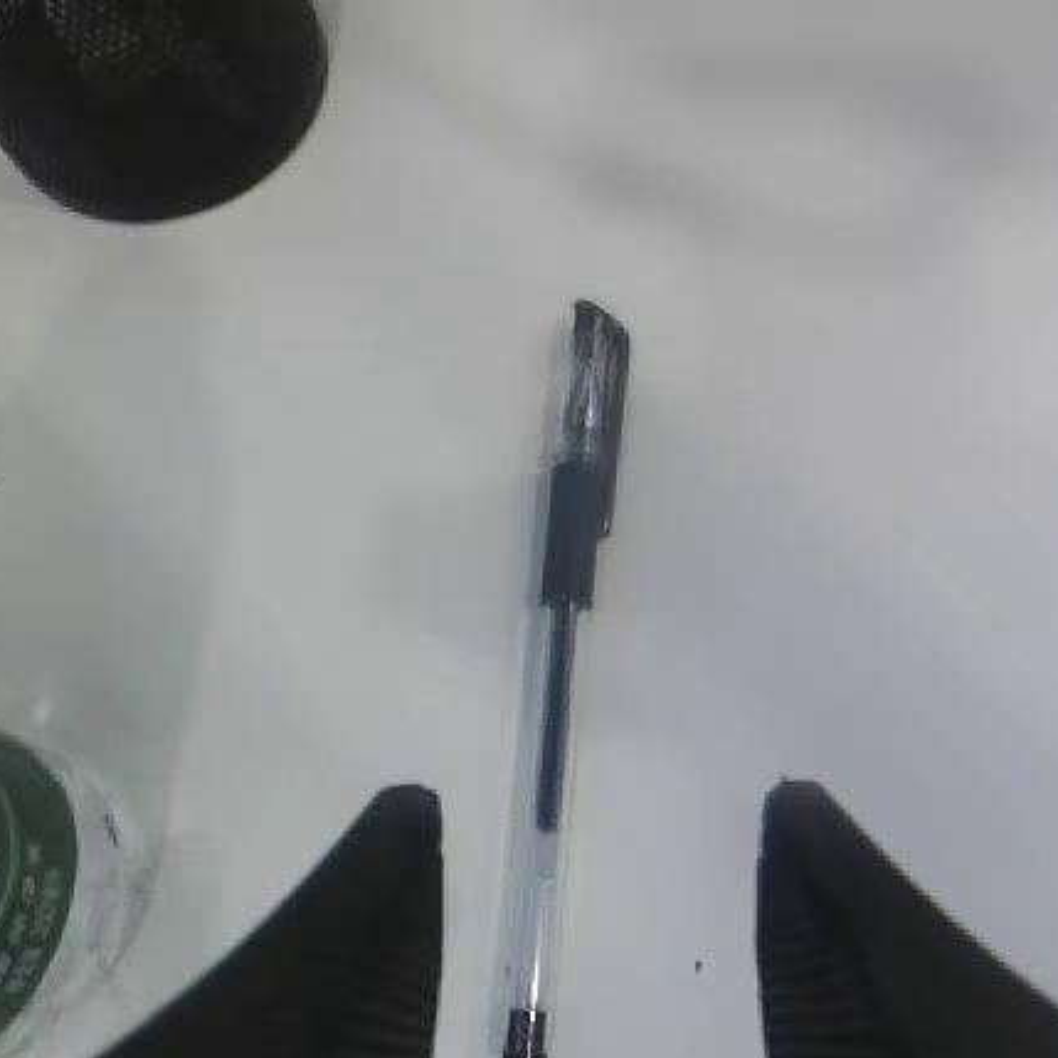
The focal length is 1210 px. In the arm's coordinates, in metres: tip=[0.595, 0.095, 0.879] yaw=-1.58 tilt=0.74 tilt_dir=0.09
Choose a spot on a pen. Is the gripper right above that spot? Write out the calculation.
Pen: at (558, 667)
Spot straight below the gripper: (641, 939)
Gap right in the picture ≈ -0.015 m
Gap up in the picture ≈ 0.050 m
Picture right, in the arm's axes = (cos(yaw), sin(yaw)) = (cos(-1.58), sin(-1.58)) = (-0.009, -1.000)
Picture up, in the arm's axes = (-sin(yaw), cos(yaw)) = (1.000, -0.009)
Move = gap right · picture right + gap up · picture up = -0.015 · (-0.009, -1.000) + 0.050 · (1.000, -0.009) = (0.050, 0.015) m
New position = tip + move = (0.595, 0.095) + (0.050, 0.015) = (0.645, 0.110) m
Length of the move = √(0.050² + 0.015²) = 0.052 m
Lined up (within 0.02 m)? 0.052 ≥ 0.02, so no
